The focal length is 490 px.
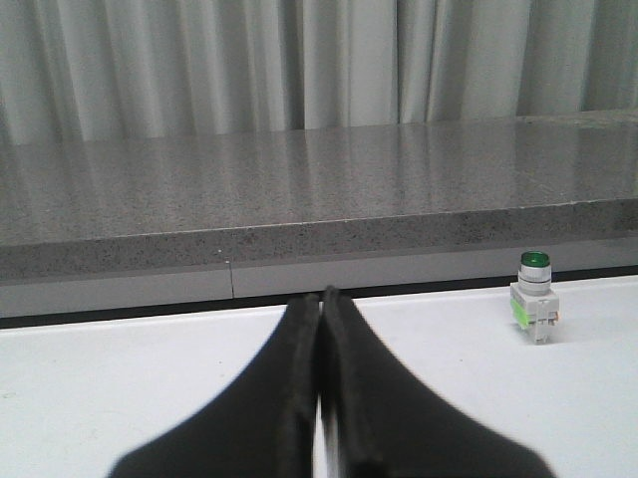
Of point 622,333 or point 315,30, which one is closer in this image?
point 622,333

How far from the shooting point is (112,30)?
1046 millimetres

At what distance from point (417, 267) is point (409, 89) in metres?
0.666

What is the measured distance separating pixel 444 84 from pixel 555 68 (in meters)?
0.290

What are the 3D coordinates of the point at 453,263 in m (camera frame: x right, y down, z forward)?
(0.150, 0.052, 0.552)

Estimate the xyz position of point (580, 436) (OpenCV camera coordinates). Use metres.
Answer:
(0.183, 0.155, 0.346)

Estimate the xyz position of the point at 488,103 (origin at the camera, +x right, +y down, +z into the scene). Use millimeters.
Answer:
(406, -274, 1181)

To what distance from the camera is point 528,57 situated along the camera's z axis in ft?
3.754

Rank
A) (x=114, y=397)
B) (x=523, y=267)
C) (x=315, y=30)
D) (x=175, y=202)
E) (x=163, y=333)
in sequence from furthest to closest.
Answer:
(x=315, y=30) > (x=175, y=202) > (x=163, y=333) > (x=523, y=267) > (x=114, y=397)

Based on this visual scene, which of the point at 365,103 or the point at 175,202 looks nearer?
the point at 175,202

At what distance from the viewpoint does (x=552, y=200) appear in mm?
536

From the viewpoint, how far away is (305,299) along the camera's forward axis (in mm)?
119

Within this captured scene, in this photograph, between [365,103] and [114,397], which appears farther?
[365,103]

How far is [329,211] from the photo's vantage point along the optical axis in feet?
1.781

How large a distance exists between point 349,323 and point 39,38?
1192 mm

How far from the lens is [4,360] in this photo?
18.59 inches

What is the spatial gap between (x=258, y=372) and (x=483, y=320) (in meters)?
0.454

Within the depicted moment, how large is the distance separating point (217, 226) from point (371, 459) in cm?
47.1

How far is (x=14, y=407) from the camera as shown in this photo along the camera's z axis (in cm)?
40.8

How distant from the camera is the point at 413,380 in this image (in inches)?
3.16

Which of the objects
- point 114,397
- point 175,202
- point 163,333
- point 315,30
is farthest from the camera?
point 315,30

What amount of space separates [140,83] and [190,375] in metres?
0.822

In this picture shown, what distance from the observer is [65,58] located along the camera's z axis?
3.420 feet
